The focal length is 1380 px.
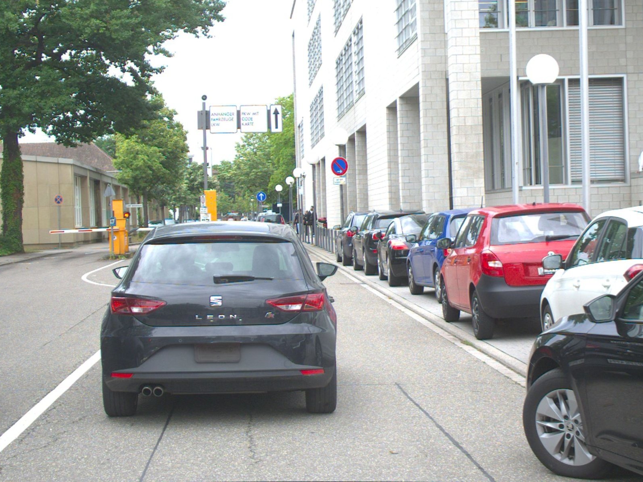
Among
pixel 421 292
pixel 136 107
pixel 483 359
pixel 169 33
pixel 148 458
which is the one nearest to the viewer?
pixel 148 458

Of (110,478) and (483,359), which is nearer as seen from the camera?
(110,478)

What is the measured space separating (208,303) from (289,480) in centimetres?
188

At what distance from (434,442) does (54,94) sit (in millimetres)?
49396

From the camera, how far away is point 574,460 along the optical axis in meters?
7.66

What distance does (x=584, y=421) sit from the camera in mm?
7627

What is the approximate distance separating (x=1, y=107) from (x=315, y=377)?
4821 centimetres

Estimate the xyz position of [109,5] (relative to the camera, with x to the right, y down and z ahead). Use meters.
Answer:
(-8.33, -9.19, 53.88)

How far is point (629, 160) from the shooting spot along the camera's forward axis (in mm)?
37192

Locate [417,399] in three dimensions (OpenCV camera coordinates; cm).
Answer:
(76, 126, 1098)

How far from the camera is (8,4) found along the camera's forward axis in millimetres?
53451

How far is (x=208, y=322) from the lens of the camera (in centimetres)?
925

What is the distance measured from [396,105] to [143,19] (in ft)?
42.2

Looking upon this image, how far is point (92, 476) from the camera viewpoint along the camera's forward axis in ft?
25.6

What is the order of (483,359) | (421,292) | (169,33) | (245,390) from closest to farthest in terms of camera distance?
(245,390) → (483,359) → (421,292) → (169,33)

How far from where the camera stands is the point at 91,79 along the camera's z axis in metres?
62.2

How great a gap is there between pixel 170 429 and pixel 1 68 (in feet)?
196

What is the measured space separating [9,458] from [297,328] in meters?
2.12

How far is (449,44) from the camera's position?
3660 cm

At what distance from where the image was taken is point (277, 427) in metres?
9.54

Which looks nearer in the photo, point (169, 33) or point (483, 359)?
point (483, 359)

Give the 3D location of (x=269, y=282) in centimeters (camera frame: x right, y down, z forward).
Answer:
(-36, 28, 934)

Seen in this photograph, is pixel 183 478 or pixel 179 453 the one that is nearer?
pixel 183 478
